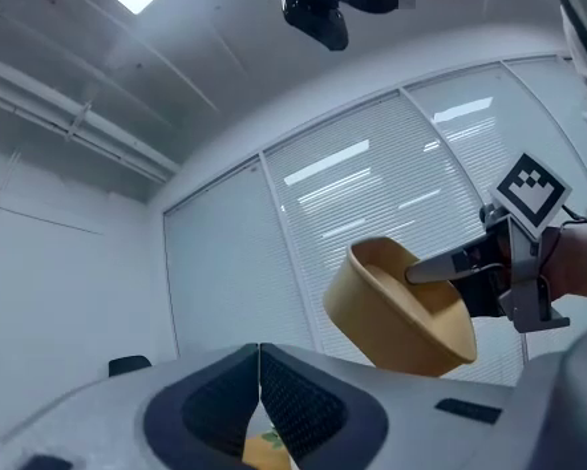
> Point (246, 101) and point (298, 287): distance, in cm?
170.9 cm.
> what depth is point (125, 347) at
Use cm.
105.8 cm.
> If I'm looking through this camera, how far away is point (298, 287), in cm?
113.6 cm.
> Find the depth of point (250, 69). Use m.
1.800 m.
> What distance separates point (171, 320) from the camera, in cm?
134.1 cm.
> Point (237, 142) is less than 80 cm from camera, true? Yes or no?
No.
